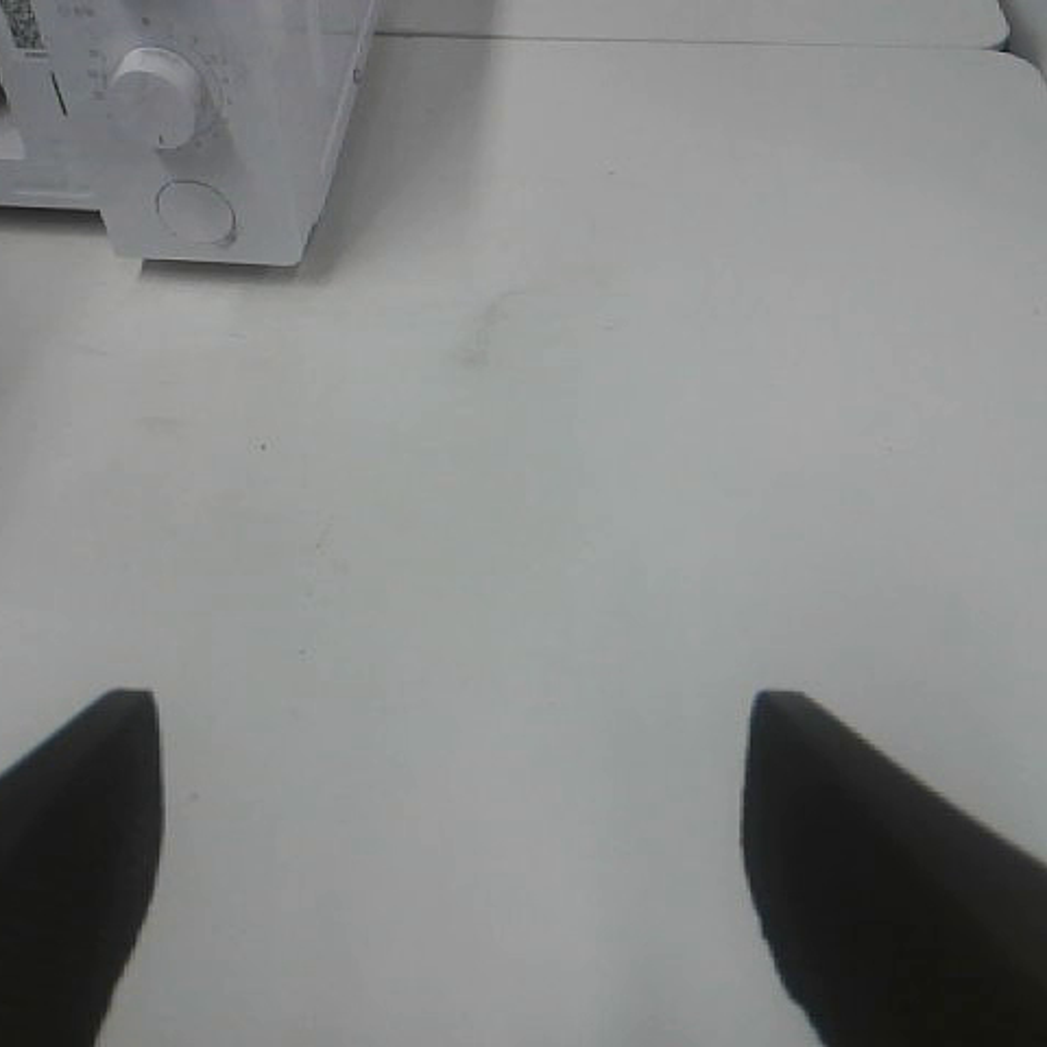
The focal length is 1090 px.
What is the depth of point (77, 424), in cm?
48.0
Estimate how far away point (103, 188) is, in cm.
49.7
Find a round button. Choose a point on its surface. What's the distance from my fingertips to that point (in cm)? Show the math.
Where the fingertips would meet: at (458, 764), depth: about 12.0 cm
Round button: at (158, 97), depth: about 43.8 cm
Ahead = object depth - fingertip depth = 43.8 - 12.0 = 31.8 cm
Right of the fingertips: about -11.9 cm
Down from the fingertips: about -18.5 cm
Straight-line distance = sqrt(ahead^2 + right^2 + down^2) = sqrt(31.8^2 + (-11.9)^2 + (-18.5)^2) = 38.7 cm
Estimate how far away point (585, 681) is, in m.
0.393
